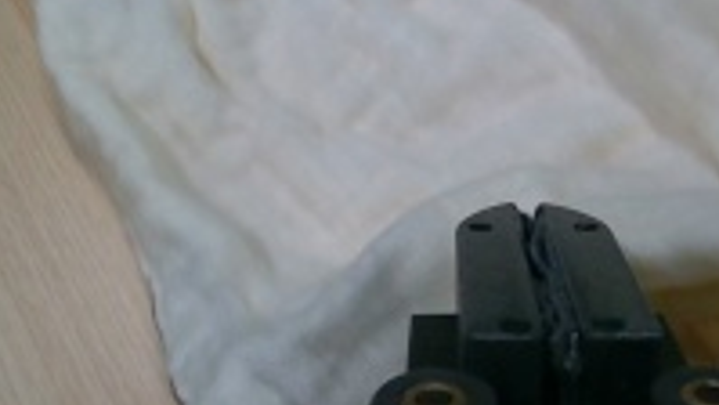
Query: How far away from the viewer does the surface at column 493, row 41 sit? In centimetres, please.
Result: It's 15.4 centimetres away.
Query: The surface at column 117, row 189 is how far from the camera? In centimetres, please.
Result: 15.9 centimetres.
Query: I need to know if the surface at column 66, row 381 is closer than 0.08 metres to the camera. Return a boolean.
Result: false
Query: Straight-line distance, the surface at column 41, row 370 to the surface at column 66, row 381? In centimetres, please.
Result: I'd say 0.6 centimetres.
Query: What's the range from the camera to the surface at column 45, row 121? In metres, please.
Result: Close to 0.172 metres.
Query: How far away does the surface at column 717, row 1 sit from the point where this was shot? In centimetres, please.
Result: Estimated at 13.3 centimetres.
